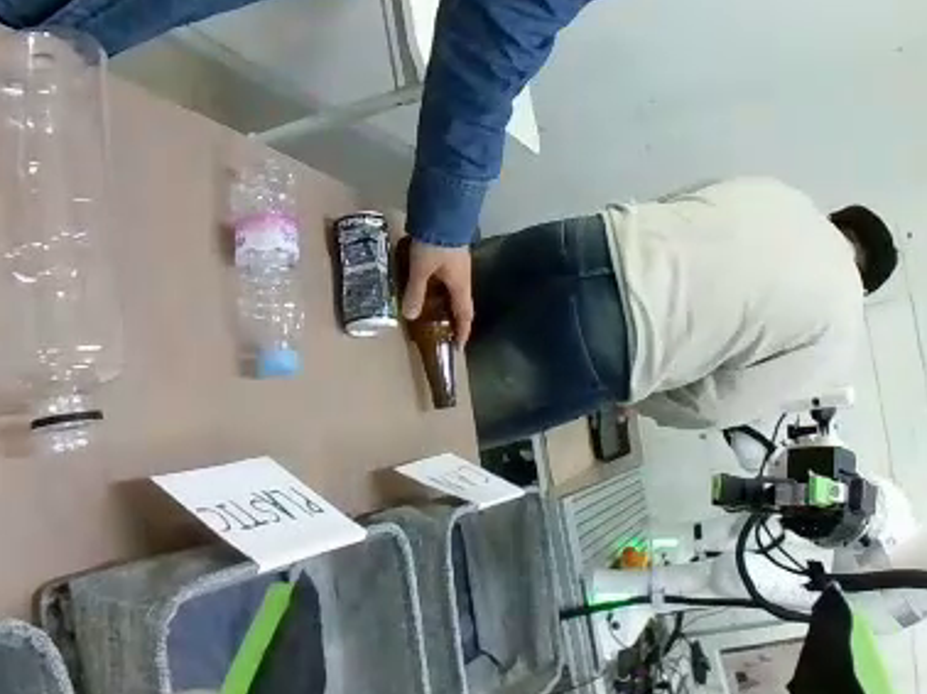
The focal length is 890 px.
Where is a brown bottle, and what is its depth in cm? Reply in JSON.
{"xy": [432, 332], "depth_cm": 92.7}
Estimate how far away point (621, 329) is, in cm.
115.0
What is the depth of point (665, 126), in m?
2.952
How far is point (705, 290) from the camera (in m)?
1.173
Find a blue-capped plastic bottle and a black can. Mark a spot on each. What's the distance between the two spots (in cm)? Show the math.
Blue-capped plastic bottle: at (263, 209), depth ≈ 66.8 cm
Black can: at (366, 305), depth ≈ 81.1 cm
Offset across the image ≈ 8.8 cm
Depth offset = 81.1 − 66.8 = 14.3 cm
Distance = √(offset across the image² + depth offset²) = √(8.8² + 14.3²) = 16.8 cm
